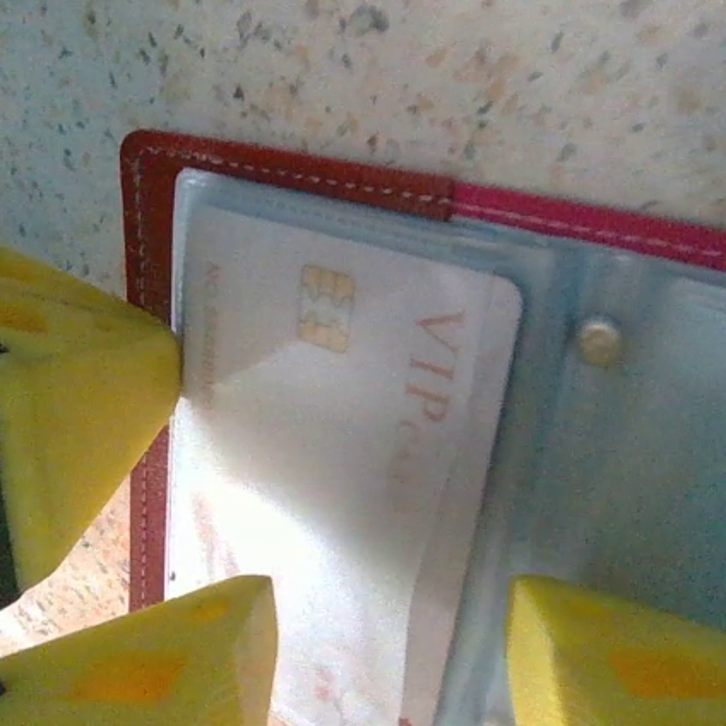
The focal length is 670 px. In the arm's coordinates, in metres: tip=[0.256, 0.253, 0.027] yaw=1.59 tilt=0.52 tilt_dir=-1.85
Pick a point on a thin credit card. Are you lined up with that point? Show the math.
Thin credit card: pixel (348, 362)
Spot straight below the gripper: (425, 563)
Error right in the image: about -0.012 m
Error up in the image: about 0.030 m
Image right, in the arm's axes = (cos(yaw), sin(yaw)) = (cos(1.59), sin(1.59)) = (-0.019, 1.000)
Image up, in the arm's axes = (-sin(yaw), cos(yaw)) = (-1.000, -0.019)
Move = error right * image right + error up * image up = -0.012 * (-0.019, 1.000) + 0.030 * (-1.000, -0.019) = (-0.030, -0.013) m
Target = tip + move = (0.256, 0.253) + (-0.030, -0.013) = (0.226, 0.240) m
Length of the move = sqrt((-0.030)^2 + (-0.013)^2) = 0.033 m
Lined up (within 0.02 m)? 0.033 >= 0.02, so no
